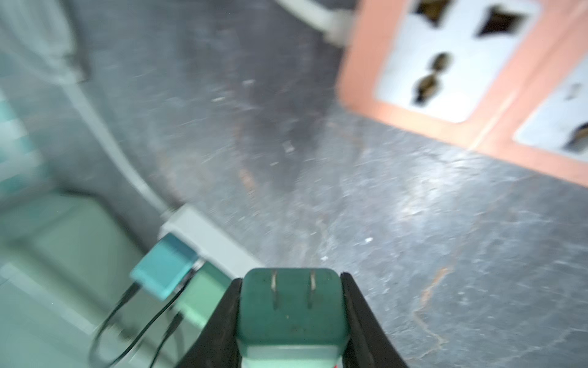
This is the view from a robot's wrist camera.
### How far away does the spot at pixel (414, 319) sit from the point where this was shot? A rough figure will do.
0.20 meters

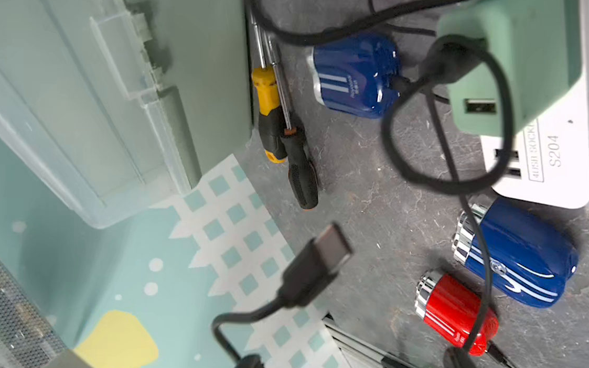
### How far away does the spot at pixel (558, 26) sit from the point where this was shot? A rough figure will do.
0.10 meters

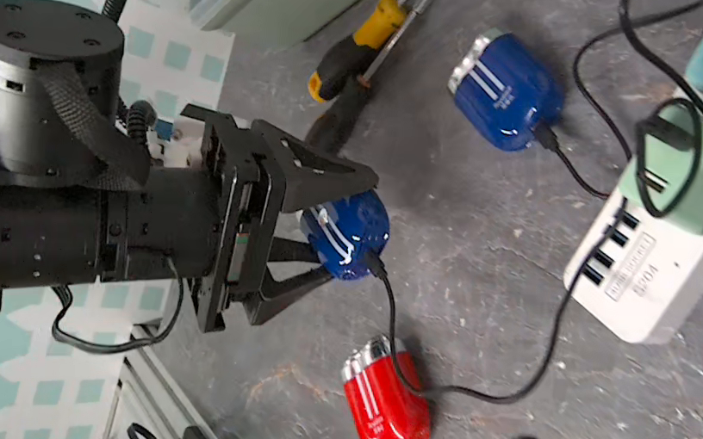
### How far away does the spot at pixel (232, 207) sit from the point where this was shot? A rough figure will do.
0.29 meters

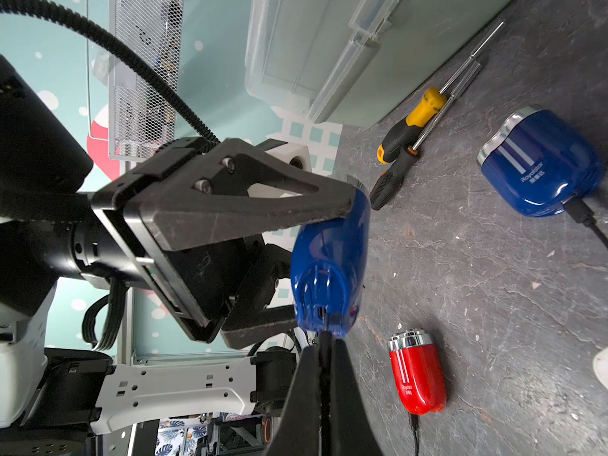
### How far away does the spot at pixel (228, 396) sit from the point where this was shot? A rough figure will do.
0.38 meters

